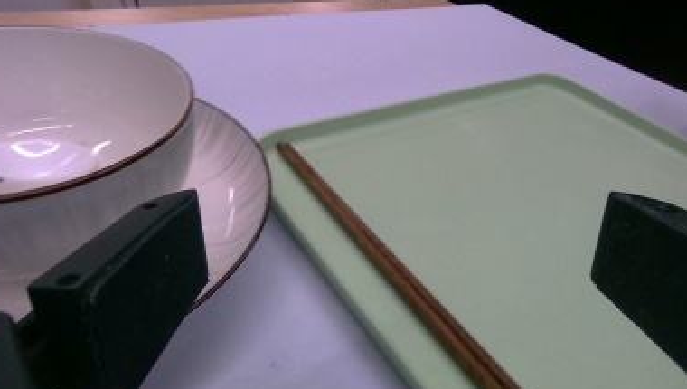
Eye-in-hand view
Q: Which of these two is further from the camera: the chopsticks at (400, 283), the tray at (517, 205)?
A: tray
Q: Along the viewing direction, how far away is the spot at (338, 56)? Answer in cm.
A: 38.9
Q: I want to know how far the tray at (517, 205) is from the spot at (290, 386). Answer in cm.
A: 18.3
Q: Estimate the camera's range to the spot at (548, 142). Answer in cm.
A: 32.6
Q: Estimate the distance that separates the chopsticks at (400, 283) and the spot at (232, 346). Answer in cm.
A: 8.0
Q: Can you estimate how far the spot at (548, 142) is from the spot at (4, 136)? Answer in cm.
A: 35.8
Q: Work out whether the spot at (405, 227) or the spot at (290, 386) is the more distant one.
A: spot at (405, 227)
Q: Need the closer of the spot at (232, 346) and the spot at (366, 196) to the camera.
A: spot at (232, 346)
